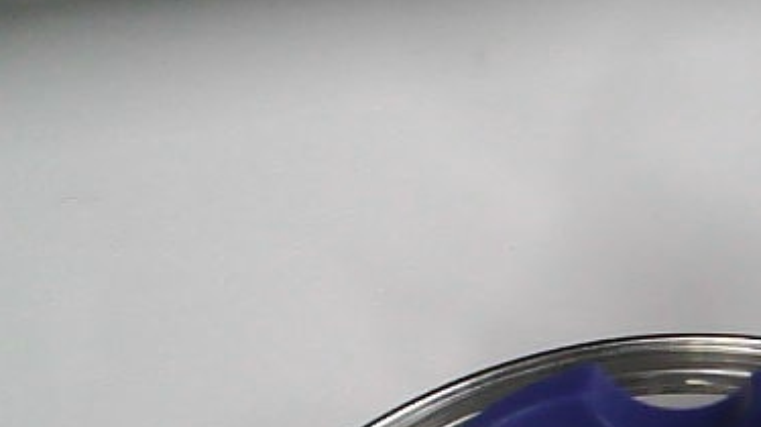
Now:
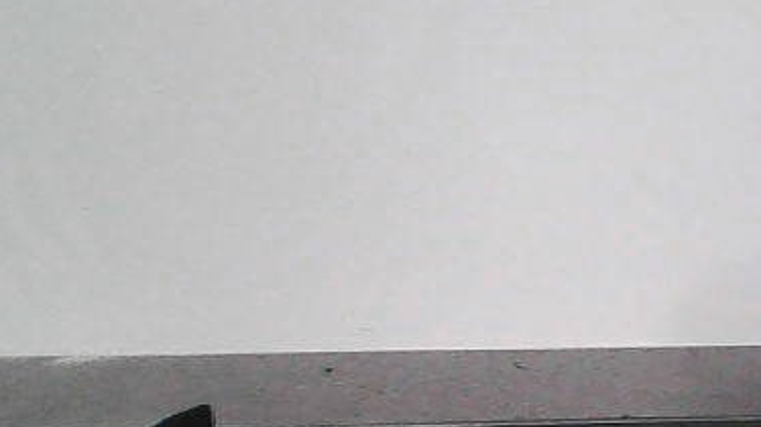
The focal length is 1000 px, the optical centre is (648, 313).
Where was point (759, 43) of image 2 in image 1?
[625, 175]
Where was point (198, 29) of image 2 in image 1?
out of view
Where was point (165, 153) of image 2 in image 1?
out of view
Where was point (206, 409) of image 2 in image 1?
out of view
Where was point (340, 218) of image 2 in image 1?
out of view
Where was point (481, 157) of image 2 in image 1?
[254, 394]
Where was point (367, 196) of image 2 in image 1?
out of view
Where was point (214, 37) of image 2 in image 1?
out of view
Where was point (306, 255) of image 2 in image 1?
out of view
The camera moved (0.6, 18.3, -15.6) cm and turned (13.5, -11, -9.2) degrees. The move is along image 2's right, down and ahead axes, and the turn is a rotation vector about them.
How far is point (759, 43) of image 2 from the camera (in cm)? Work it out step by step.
Match in image 1: (625, 175)
Lens distortion: small
Corrected for the turn = (625, 175) rotated by (-13.5, 11, 9.2) degrees = (822, 425)
Parallax in y = 425 − 43 = 382 px
Pixels from centre = 425 − 313 = 112 px
Depth = (focal length × move down − pixels from centre × move ahead) ÷ parallax = (1000 × 18.3 − 112 × (-15.6)) ÷ 382 = (18300 − (-1747.2)) ÷ 382 = 20047.2 ÷ 382 = 52.5 cm
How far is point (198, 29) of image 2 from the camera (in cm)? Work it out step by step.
Match in image 1: out of view, so can't triangulate
Estimated depth ≈ 49.0 cm
